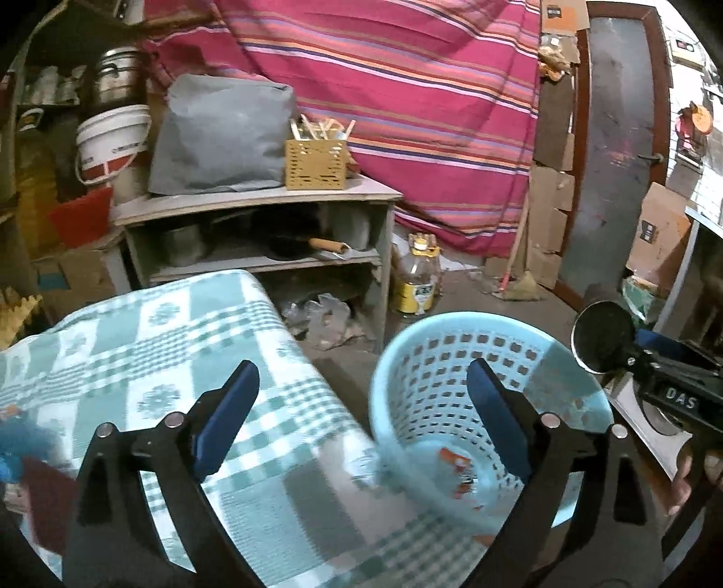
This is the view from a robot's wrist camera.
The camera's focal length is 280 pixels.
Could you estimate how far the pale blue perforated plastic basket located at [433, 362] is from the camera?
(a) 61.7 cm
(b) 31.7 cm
b

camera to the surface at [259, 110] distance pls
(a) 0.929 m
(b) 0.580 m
b

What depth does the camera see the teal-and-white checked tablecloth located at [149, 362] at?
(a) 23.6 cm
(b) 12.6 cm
a

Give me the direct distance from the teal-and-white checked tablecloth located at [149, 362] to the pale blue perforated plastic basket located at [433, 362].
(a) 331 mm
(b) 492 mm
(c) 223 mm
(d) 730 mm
a

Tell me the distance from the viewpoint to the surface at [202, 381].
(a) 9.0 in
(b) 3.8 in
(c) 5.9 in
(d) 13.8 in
a

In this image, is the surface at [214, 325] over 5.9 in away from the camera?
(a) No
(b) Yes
b

